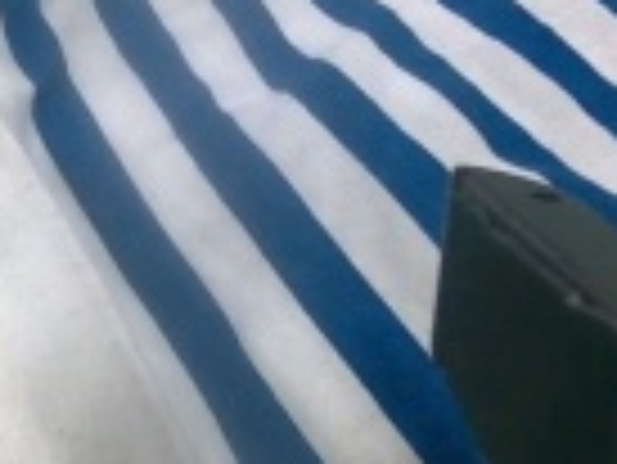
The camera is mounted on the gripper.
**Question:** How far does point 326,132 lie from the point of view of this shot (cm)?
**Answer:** Around 16.6 cm.

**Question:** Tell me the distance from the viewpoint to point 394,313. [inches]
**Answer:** It's 5.9 in away.

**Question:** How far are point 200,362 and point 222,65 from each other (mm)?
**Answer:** Around 57 mm, point to point.

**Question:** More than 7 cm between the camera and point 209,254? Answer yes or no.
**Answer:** Yes.

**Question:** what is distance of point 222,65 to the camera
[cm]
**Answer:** The depth is 17.6 cm.

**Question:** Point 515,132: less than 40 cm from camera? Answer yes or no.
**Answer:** Yes.

